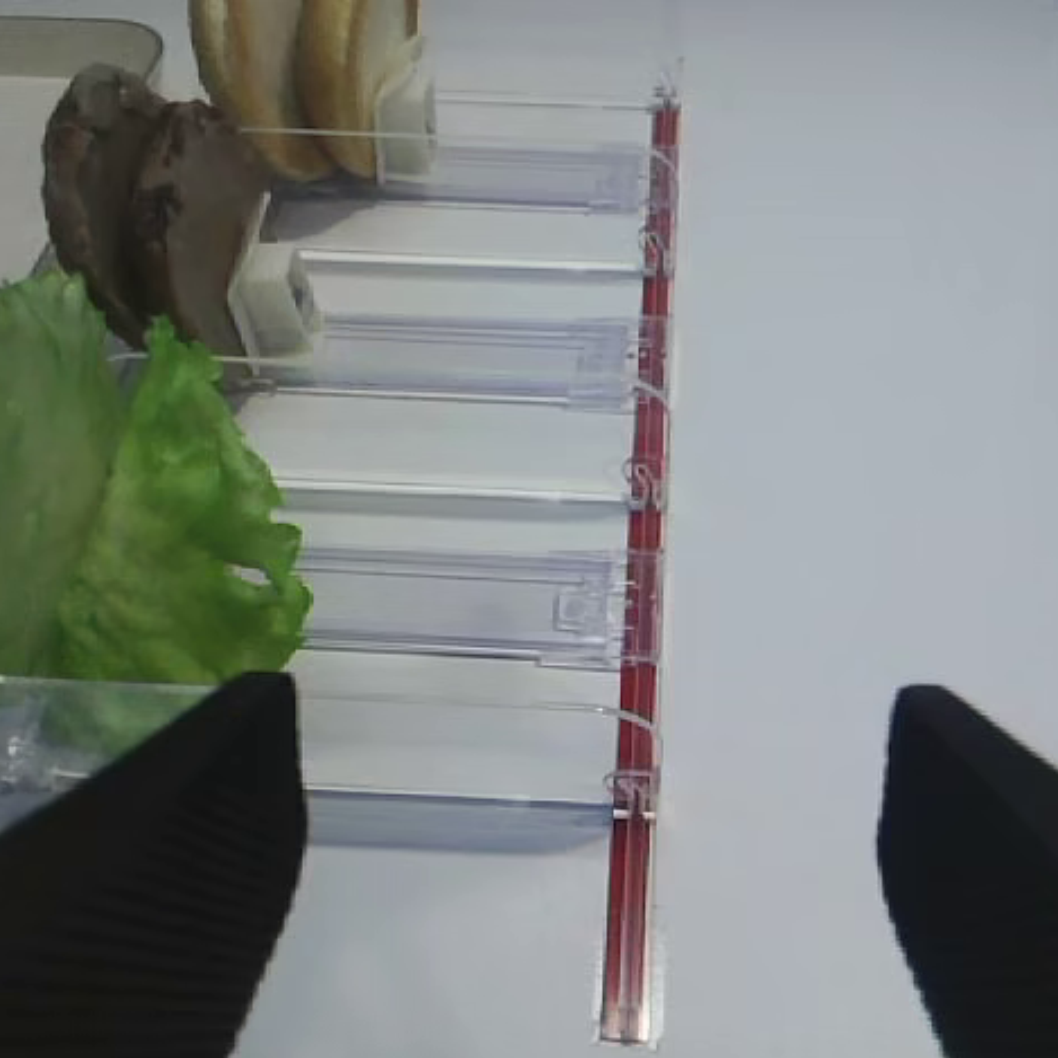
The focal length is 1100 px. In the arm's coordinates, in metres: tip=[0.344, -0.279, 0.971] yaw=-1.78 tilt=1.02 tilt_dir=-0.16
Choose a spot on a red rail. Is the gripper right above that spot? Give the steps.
Red rail: pixel (639, 675)
Where the gripper would land: (652, 1052)
Error right in the picture ≈ -0.001 m
Error up in the picture ≈ 0.101 m
Picture right, in the arm's axes = (cos(yaw), sin(yaw)) = (cos(-1.78), sin(-1.78)) = (-0.208, -0.978)
Picture up, in the arm's axes = (-sin(yaw), cos(yaw)) = (0.978, -0.208)
Move = error right × picture right + error up × picture up = -0.001 × (-0.208, -0.978) + 0.101 × (0.978, -0.208) = (0.099, -0.020) m
New position = tip + move = (0.344, -0.279) + (0.099, -0.020) = (0.443, -0.299) m
Distance to move = √(0.099² + (-0.020)²) = 0.101 m
Lined up (within 0.02 m)? 0.101 ≥ 0.02, so no
